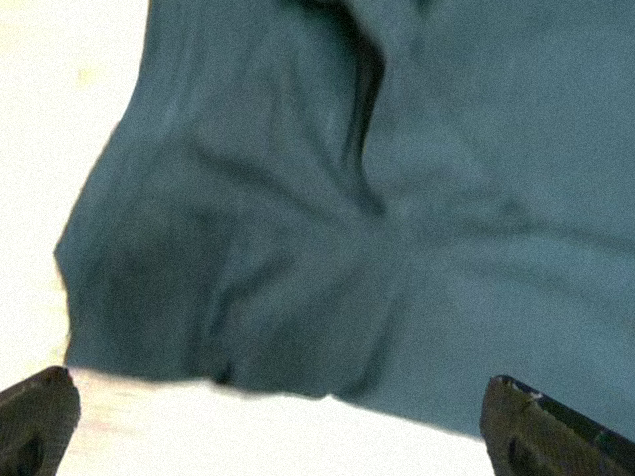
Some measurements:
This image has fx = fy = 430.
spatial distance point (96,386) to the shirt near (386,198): 190 mm
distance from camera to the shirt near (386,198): 231 mm
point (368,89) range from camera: 225 mm
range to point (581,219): 239 mm
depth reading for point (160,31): 215 mm
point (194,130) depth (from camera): 220 mm
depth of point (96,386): 229 mm
